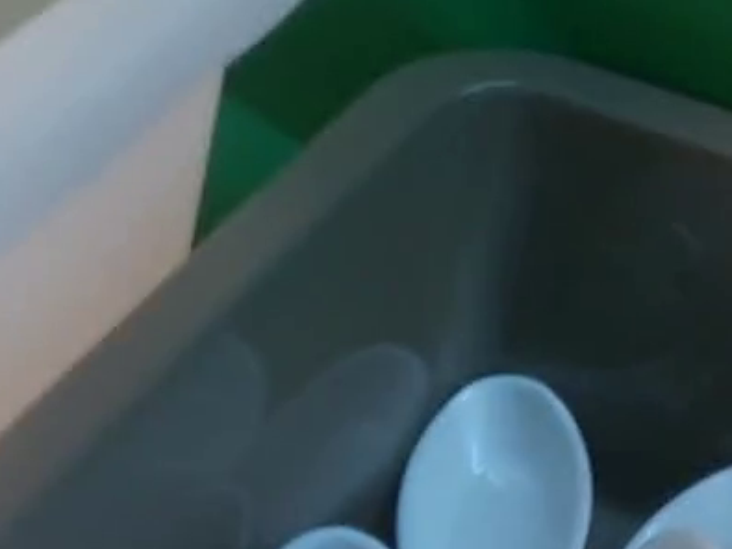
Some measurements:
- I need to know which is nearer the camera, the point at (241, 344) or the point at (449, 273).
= point at (241, 344)
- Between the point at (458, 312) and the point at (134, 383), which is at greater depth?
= point at (458, 312)
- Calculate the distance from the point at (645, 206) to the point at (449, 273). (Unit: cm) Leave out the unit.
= 4.6
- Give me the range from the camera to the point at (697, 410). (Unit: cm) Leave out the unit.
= 37.0
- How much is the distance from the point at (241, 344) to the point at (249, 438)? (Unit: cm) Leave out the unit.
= 2.2
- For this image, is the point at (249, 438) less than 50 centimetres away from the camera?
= Yes
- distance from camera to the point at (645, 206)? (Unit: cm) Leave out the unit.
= 35.1
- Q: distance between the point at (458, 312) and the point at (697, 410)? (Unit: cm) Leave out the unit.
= 5.7
